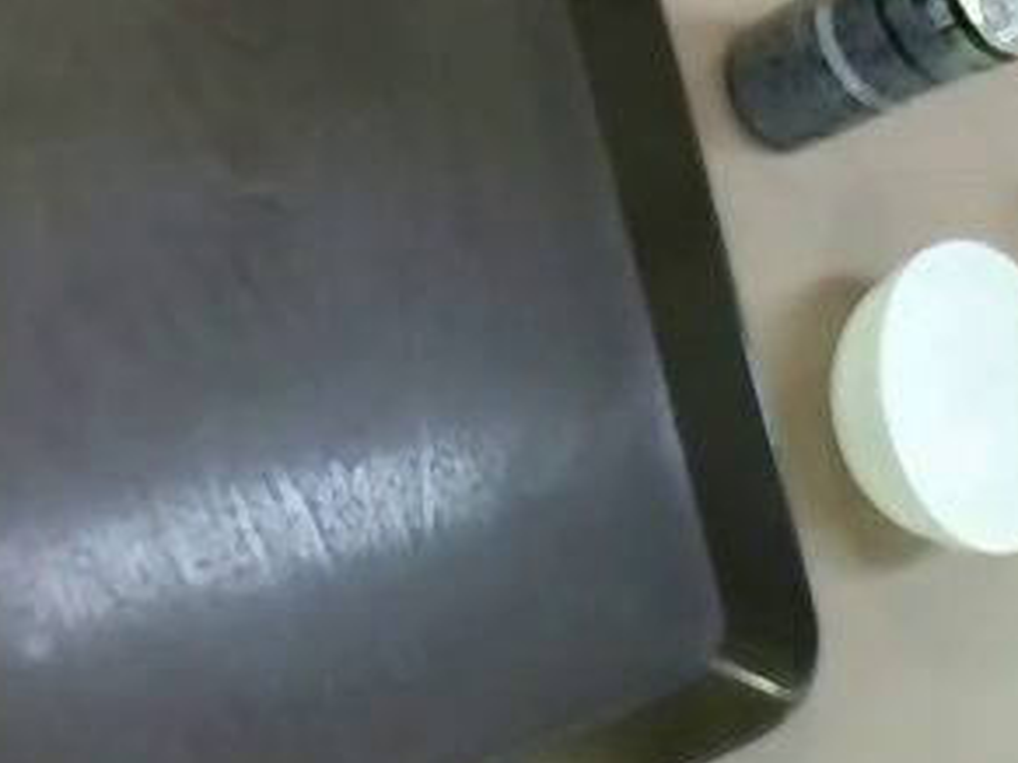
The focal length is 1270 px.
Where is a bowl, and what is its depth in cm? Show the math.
Pixel: (953, 369)
Edges: (958, 243), (958, 547)
Span in pixels = 547 - 243 = 304 px
Actual span ≈ 11.1 cm
Depth = focal length * actual span / span in pixels = 1270 * 11.1 / 304 = 46.4 cm
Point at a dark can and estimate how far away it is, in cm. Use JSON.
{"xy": [953, 1], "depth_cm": 36.4}
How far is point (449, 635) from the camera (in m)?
0.369
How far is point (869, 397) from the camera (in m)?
0.432
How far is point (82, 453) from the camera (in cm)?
30.7
